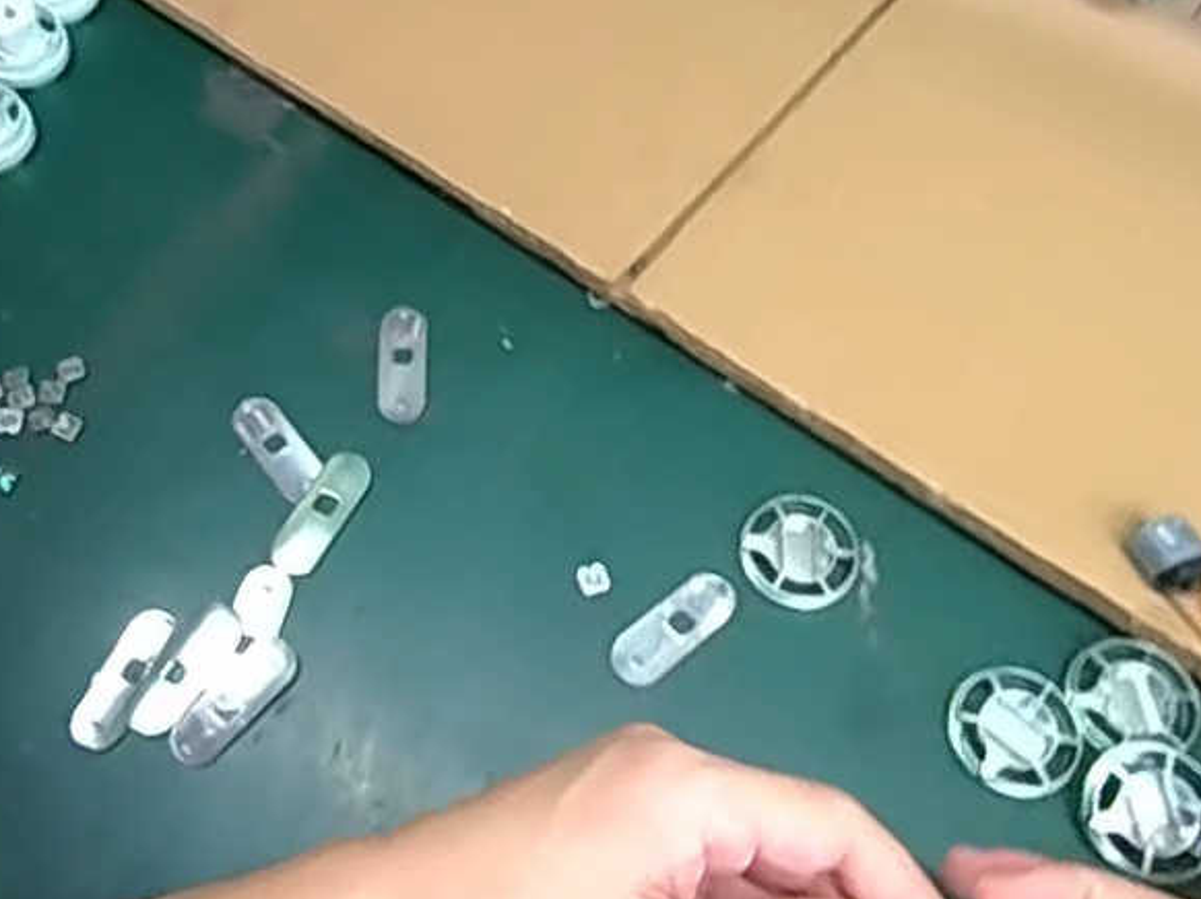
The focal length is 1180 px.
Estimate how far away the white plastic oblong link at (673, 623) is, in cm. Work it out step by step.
Edges: (615, 676), (729, 581)
Physical size ~ 5.1 cm
Size in the image = sqrt((729 - 615)**2 + (676 - 581)**2) = 148 px
Distance from the camera = focal length * physical size / size in the image = 1180 * 5.1 / 148 = 40.7 cm
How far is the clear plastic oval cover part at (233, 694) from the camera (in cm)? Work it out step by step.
Edges: (286, 640), (174, 757)
Physical size ~ 5.5 cm
Size in the image = sqrt((286 - 174)**2 + (757 - 640)**2) = 162 px
Distance from the camera = focal length * physical size / size in the image = 1180 * 5.5 / 162 = 40.1 cm
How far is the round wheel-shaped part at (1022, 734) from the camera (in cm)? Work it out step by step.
Edges: (946, 736), (1083, 736)
Physical size ~ 4.4 cm
Size in the image = 1083 - 946 = 137 px
Distance from the camera = focal length * physical size / size in the image = 1180 * 4.4 / 137 = 37.9 cm
